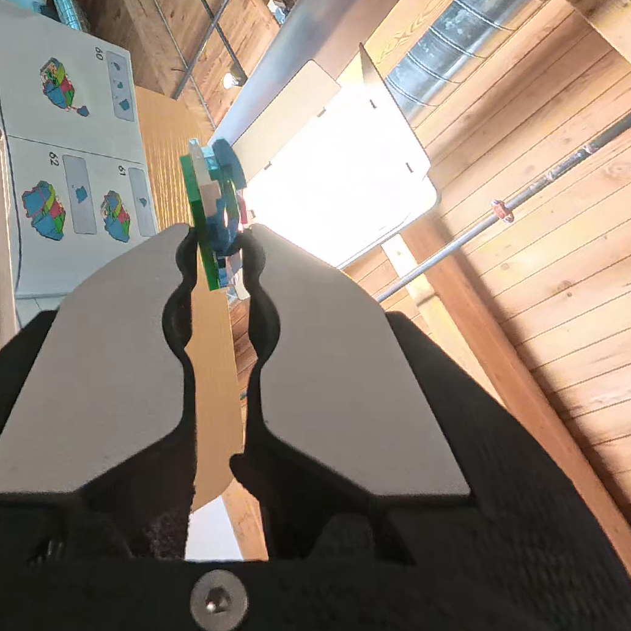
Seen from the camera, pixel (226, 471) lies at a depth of 0.43 m.
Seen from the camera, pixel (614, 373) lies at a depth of 2.48 m.
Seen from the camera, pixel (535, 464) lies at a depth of 0.08 m.
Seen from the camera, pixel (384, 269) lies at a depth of 3.18 m.
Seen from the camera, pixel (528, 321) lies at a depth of 2.67 m.
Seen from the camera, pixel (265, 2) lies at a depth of 3.21 m.
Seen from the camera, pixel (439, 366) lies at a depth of 0.09 m.
